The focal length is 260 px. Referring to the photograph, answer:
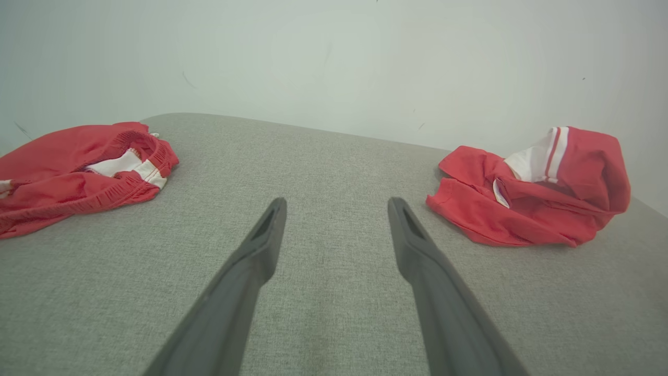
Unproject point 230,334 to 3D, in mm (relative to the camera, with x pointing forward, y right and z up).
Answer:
(63, -26, -34)

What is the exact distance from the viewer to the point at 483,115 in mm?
665

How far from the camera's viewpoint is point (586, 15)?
0.54 meters

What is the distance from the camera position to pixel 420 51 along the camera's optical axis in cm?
57.9

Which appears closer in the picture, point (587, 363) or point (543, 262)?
point (587, 363)

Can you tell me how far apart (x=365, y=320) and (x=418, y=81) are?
59.7 cm

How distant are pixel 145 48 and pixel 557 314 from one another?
2.770ft

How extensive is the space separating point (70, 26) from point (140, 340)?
2.465 ft

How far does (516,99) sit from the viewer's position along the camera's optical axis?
64.5 cm

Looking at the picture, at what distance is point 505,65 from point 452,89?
135mm

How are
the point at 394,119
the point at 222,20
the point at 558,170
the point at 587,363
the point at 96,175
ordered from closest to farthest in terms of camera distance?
1. the point at 587,363
2. the point at 96,175
3. the point at 558,170
4. the point at 222,20
5. the point at 394,119

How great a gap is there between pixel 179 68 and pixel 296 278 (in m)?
0.62

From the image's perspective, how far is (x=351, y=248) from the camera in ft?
0.79

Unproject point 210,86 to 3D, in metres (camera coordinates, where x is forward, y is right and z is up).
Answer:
(0.600, -0.298, 0.274)

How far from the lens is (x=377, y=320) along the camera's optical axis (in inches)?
7.76

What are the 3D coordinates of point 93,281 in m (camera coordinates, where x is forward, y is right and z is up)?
(0.184, -0.184, -0.062)

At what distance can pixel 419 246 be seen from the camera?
8.2cm

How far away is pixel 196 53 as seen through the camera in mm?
561

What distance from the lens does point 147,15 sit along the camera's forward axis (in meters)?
0.52

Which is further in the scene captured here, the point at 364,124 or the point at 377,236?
the point at 364,124

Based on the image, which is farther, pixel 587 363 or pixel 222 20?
pixel 222 20

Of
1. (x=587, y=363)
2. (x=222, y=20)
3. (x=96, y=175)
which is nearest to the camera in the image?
(x=587, y=363)

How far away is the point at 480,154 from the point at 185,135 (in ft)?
1.41
